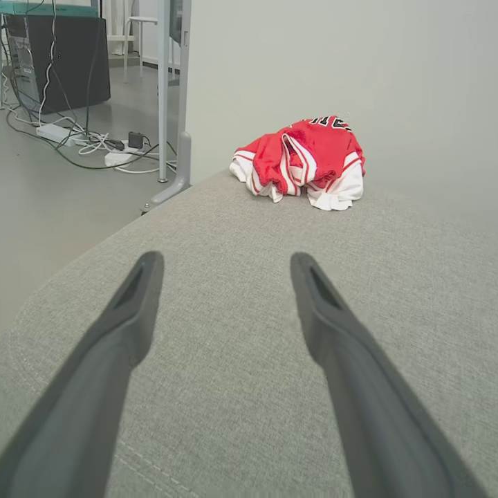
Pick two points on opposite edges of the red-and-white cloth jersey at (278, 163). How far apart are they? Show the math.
Real size ≈ 18.8 cm
Endpoints: (231, 163), (364, 163)
Size in pixels = 364 − 231 = 133 px
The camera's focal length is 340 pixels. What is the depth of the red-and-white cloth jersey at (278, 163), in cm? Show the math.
Distance = focal length × real size ÷ size in pixels = 340 × 18.8 ÷ 133 = 48.1 cm
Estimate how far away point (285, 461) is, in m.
0.191
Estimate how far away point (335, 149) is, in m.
0.476
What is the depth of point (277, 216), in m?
0.393
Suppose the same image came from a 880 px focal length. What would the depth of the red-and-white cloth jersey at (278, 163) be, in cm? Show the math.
Distance = focal length × real size ÷ size in pixels = 880 × 18.8 ÷ 133 = 124.4 cm
